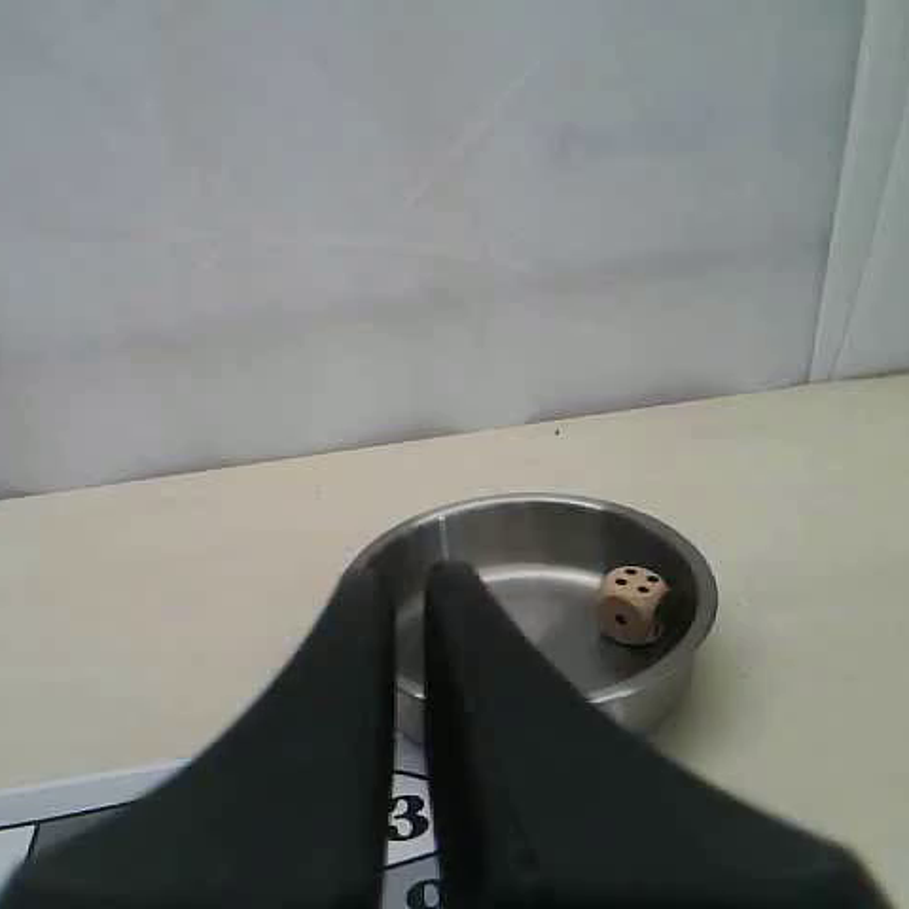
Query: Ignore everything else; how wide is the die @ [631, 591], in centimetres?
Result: Width-wise, the die @ [631, 591] comes in at 3 cm.
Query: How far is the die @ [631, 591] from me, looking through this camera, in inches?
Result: The die @ [631, 591] has a depth from the camera of 18 in.
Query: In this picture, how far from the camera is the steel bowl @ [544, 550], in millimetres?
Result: The range from the camera to the steel bowl @ [544, 550] is 526 mm.
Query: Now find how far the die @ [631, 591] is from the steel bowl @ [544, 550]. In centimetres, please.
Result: distance from the steel bowl @ [544, 550] to the die @ [631, 591] is roughly 7 cm
